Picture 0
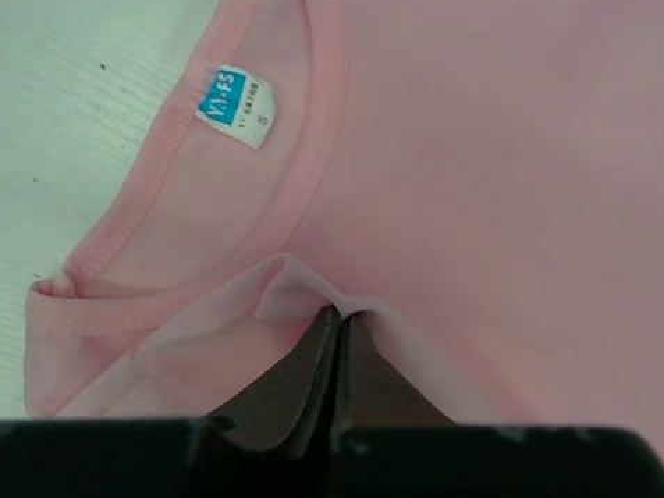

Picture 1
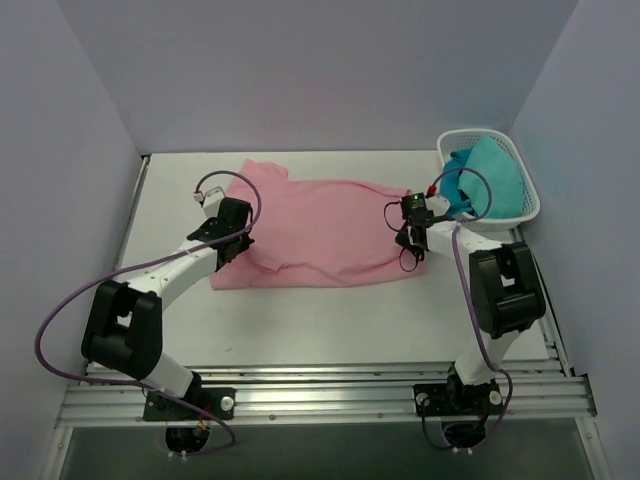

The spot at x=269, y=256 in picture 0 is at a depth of 219 mm.
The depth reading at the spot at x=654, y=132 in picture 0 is 242 mm.
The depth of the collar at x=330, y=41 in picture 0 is 219 mm.
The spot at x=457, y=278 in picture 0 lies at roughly 235 mm from the camera.
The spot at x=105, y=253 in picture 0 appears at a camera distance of 215 mm.
